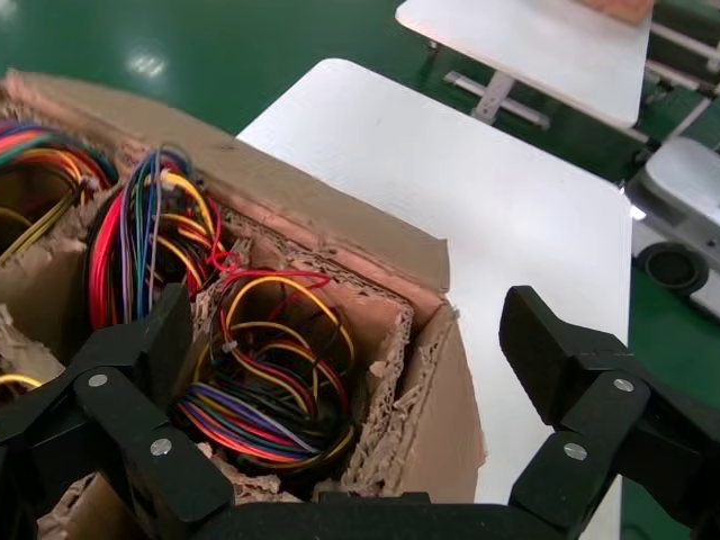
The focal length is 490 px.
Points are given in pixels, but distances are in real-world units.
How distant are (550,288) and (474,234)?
0.124 meters

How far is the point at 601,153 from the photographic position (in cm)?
224.7

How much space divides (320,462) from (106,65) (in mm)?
2030

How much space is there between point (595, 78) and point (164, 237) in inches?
48.54

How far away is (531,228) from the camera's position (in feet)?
2.436

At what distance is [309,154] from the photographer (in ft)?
2.310

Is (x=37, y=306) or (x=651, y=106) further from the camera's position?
(x=651, y=106)

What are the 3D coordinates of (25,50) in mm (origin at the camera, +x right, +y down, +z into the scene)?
(-1235, -814, 1706)

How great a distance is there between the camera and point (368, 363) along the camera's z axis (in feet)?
0.799

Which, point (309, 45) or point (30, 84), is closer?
point (30, 84)

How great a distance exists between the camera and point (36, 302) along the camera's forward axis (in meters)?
0.205

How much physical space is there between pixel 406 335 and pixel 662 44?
7.198ft

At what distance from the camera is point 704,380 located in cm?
160.0

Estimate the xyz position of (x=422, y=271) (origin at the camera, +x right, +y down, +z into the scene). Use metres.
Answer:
(0.029, 0.001, 0.233)

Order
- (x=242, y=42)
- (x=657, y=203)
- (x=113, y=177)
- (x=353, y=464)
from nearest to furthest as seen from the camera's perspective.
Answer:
(x=353, y=464), (x=113, y=177), (x=657, y=203), (x=242, y=42)

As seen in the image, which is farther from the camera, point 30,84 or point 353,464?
point 30,84

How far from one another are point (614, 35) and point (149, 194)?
155.6cm

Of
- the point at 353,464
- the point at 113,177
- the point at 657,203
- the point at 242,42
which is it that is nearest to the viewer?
the point at 353,464

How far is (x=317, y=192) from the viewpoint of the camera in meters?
0.300

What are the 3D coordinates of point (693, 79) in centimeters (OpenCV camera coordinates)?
(121.5, -69.8, 189.0)

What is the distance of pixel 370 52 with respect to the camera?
235.0 centimetres

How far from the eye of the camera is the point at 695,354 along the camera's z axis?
1658mm

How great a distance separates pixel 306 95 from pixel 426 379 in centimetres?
68.7
